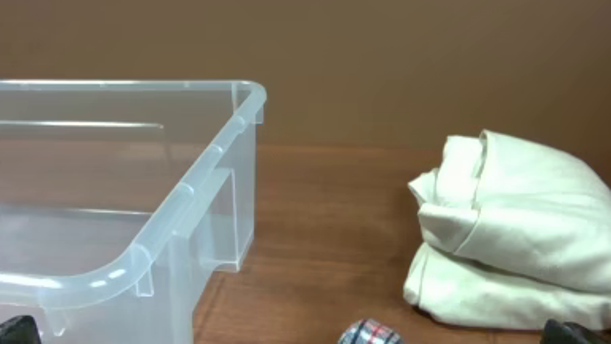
From where the picture was taken, the spot at pixel x=332, y=116 is about 623 mm away.
From where the picture was taken, the spot at pixel x=435, y=248 is about 369 mm away.
From where the picture was taken, the spot at pixel x=446, y=75 is about 578 mm away.
